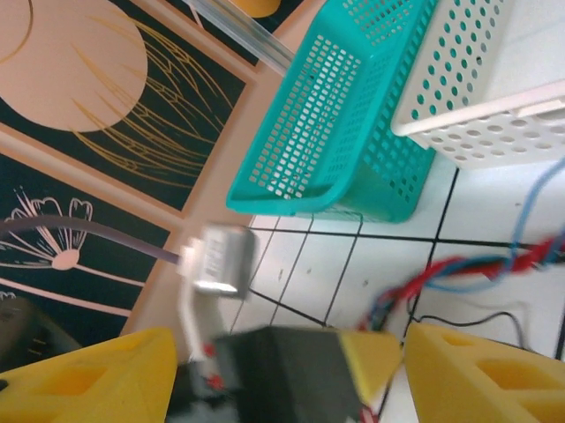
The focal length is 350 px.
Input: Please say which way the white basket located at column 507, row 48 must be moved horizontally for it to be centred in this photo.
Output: left
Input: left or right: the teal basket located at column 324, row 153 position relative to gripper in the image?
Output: right
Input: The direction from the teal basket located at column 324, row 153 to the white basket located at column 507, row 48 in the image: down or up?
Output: up
